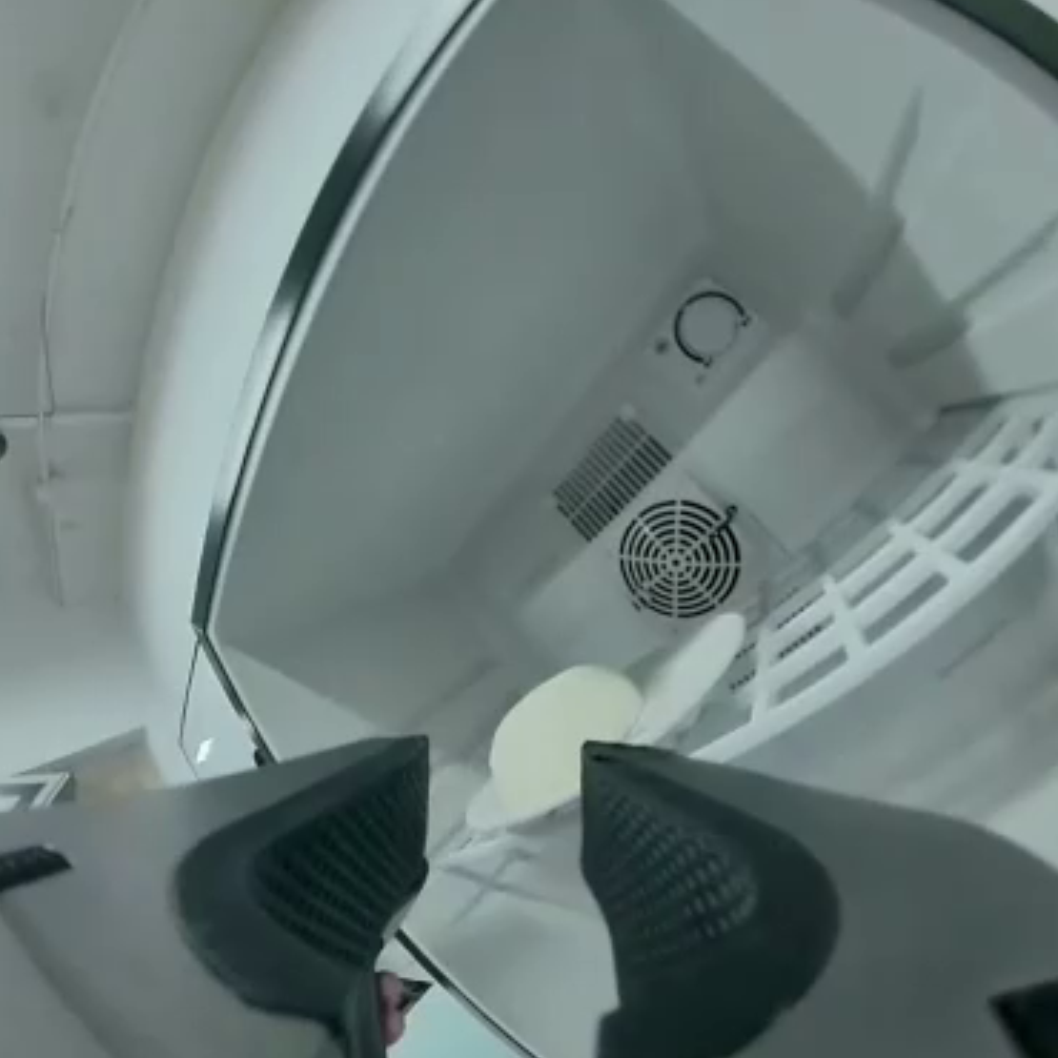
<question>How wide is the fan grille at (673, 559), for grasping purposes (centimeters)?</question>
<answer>8.1 cm</answer>
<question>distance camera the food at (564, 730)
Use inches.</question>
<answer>6.9 in</answer>
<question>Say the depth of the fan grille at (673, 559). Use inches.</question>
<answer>10.6 in</answer>
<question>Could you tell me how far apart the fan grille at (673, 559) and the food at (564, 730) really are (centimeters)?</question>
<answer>14.6 cm</answer>
